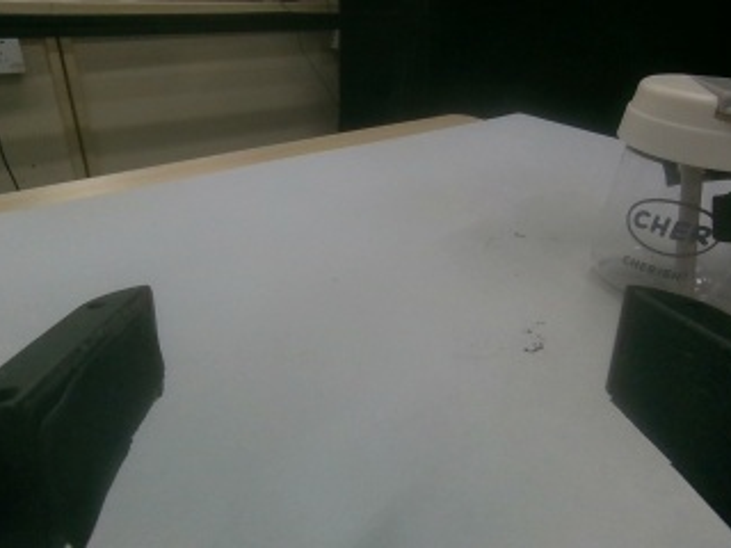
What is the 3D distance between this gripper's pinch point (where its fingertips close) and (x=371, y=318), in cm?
15.1

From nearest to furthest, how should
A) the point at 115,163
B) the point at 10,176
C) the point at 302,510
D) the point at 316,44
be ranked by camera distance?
the point at 302,510, the point at 10,176, the point at 115,163, the point at 316,44

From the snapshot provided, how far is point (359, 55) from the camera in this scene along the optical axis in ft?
4.830

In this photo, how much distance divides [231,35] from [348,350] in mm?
1499

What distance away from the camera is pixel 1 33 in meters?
1.070

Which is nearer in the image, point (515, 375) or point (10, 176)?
point (515, 375)

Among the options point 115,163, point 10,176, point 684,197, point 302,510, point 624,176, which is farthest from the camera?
point 115,163

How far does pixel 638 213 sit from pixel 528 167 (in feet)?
0.753

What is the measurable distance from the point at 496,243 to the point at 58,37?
50.81 inches

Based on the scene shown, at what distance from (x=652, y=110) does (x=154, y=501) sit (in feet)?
0.933

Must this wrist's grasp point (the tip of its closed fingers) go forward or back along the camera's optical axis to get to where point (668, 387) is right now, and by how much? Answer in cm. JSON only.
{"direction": "back", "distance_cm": 3.3}

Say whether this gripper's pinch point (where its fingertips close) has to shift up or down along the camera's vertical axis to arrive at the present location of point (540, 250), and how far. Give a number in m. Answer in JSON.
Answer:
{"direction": "up", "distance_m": 0.024}

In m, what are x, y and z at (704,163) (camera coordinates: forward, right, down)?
(0.242, 0.159, -0.052)

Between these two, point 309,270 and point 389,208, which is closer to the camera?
point 309,270

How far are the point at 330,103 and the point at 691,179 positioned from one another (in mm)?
1712

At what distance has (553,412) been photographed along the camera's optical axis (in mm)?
217

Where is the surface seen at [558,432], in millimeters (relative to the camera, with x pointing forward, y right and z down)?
(208, 79, 65)

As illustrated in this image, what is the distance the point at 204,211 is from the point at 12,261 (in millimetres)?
126

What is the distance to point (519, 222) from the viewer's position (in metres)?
0.381

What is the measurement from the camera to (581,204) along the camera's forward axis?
42.1 centimetres

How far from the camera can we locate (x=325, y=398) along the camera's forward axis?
21.3 centimetres

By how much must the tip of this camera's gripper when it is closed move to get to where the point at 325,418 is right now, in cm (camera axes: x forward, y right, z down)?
(8.9, -1.9, 5.2)

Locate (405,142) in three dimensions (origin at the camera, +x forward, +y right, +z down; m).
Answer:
(0.533, 0.042, -0.140)

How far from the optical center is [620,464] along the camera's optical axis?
196 millimetres

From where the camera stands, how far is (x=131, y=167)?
1.431 metres

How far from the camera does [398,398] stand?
0.216 meters

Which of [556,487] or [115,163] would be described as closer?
[556,487]
